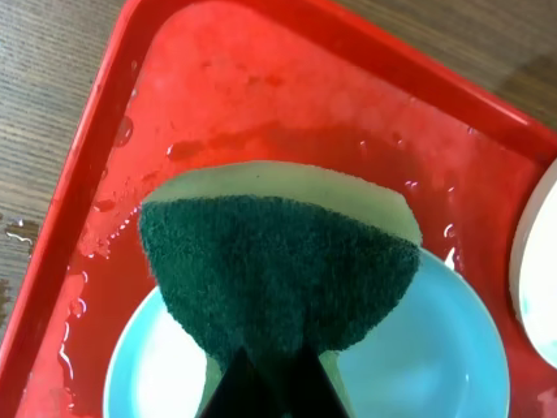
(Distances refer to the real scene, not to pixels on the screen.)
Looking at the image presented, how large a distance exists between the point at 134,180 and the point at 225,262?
12.4cm

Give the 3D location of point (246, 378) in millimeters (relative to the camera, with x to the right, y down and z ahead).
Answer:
(-6, 31, 76)

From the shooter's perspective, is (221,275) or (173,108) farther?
(173,108)

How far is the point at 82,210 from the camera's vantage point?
0.19 m

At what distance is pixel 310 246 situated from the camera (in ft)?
0.28

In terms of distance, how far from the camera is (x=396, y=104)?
219 millimetres

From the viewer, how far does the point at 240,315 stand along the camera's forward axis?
3.34 inches

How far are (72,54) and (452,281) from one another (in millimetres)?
205

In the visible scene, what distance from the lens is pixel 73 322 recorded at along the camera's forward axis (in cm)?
19.7

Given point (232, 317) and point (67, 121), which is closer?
point (232, 317)

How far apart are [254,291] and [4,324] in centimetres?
16.5

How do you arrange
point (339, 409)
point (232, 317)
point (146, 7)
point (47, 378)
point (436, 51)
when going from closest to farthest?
1. point (339, 409)
2. point (232, 317)
3. point (146, 7)
4. point (47, 378)
5. point (436, 51)

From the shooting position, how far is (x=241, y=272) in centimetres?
8.5

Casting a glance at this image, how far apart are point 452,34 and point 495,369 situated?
0.580 feet

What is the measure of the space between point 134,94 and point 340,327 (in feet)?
0.48

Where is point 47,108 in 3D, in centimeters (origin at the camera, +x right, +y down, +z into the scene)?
(-10.0, -4.3, 18.2)

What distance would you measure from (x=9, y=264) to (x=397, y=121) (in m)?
0.20

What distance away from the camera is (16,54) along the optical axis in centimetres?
17.6

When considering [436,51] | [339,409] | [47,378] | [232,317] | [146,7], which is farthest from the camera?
[436,51]

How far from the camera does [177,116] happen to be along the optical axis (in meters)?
0.19

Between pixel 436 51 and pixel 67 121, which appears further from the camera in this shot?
pixel 436 51

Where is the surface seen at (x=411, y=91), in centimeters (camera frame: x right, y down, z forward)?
(6.9, -6.0, 21.8)

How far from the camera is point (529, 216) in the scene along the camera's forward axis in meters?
0.23
